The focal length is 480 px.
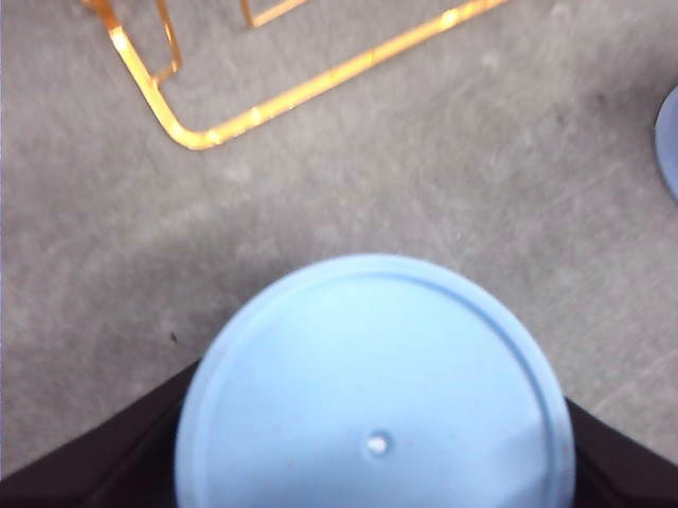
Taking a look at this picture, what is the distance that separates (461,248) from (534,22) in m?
0.12

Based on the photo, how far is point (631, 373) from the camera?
0.664 ft

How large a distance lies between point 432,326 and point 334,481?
0.096 feet

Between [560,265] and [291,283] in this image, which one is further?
[560,265]

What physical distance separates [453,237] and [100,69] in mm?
163

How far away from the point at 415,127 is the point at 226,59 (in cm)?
8.7

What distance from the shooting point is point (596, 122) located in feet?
0.74

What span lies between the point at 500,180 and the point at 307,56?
0.10 metres

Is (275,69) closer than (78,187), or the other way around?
(78,187)

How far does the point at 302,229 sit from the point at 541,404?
0.13 m

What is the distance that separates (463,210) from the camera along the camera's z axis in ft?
0.68

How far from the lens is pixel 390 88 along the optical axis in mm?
216

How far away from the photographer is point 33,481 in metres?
0.07

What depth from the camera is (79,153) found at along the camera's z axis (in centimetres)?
19.2

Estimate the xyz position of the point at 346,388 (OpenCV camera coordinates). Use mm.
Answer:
(-1, 22, 78)

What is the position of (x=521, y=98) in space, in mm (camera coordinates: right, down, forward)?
(78, -71, 223)

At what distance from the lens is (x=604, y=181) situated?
220 millimetres

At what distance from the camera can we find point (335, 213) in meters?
0.20

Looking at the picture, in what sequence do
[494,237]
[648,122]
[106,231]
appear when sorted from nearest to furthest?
[106,231], [494,237], [648,122]

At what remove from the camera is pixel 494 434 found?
80 millimetres

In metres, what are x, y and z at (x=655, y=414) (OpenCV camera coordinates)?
(0.125, 0.067, 0.200)

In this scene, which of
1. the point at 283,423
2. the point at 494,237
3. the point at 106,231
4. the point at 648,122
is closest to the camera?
the point at 283,423
